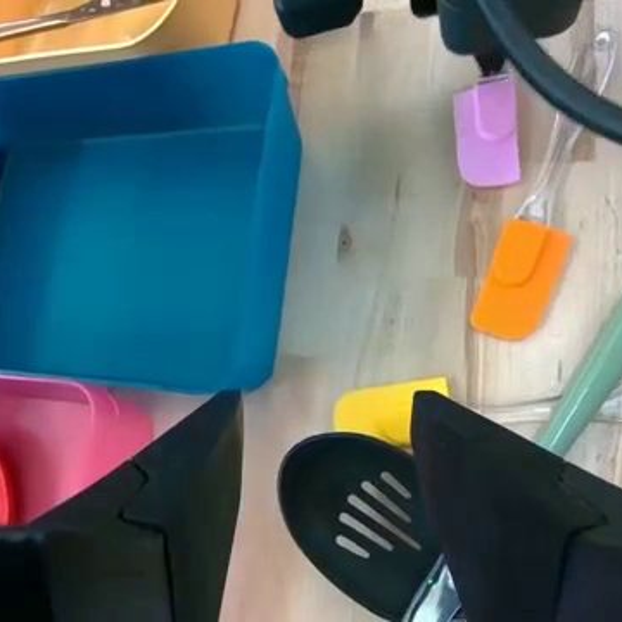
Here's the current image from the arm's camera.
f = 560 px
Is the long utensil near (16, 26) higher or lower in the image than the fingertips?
In the image, the long utensil near (16, 26) appears higher than the fingertips.
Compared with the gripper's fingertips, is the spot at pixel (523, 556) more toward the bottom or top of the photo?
The spot at pixel (523, 556) is closer to the bottom edge than the gripper's fingertips.
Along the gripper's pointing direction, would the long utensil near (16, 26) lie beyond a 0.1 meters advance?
Yes
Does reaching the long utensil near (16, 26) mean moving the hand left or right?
I'm going with left.
